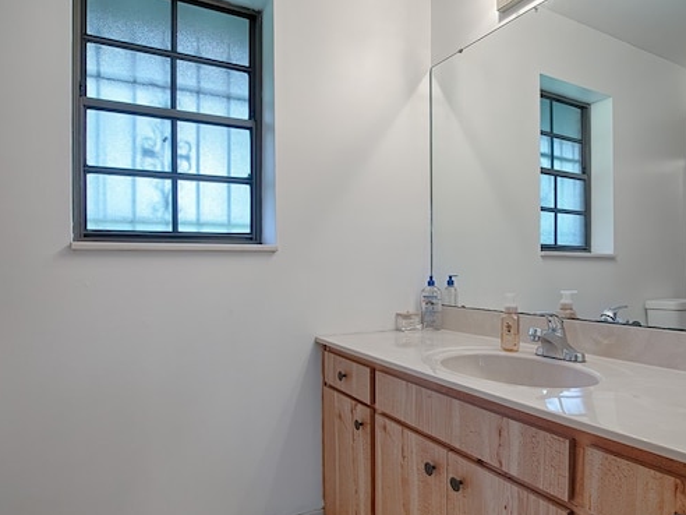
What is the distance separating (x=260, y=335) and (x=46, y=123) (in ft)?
3.06

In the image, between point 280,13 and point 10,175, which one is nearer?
point 10,175

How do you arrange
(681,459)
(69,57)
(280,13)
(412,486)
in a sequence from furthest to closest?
(280,13)
(69,57)
(412,486)
(681,459)

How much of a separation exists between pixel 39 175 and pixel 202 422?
3.07 feet

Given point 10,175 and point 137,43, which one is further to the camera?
point 137,43

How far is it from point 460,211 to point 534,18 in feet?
2.43

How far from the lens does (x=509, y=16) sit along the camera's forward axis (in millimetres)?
1778

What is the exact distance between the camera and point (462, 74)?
1.98m

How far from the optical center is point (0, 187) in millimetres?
1446

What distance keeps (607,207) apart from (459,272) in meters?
0.68

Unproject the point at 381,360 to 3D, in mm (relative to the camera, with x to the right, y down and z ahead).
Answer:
(116, 309, 1370)

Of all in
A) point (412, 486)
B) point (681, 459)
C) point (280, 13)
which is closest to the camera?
point (681, 459)

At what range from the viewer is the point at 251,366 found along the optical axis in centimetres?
173

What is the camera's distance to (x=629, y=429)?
0.71 meters

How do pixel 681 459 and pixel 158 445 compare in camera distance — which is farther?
pixel 158 445

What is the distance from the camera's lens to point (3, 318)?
1435mm

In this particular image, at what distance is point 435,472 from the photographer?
117cm

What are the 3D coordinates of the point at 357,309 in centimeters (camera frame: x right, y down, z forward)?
(6, 21, 191)

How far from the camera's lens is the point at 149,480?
1.59 m

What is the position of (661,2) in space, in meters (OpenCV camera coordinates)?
(0.89, -0.71, 1.30)

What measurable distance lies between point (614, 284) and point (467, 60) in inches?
44.1

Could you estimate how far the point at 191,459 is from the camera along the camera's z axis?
1.64 metres

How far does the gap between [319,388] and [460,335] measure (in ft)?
1.97
